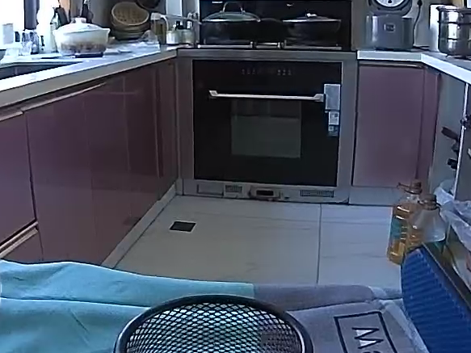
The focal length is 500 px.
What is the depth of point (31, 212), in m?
1.262
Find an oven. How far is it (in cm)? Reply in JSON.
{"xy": [272, 119], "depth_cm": 247.6}
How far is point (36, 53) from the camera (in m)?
2.169
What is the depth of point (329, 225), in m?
2.241
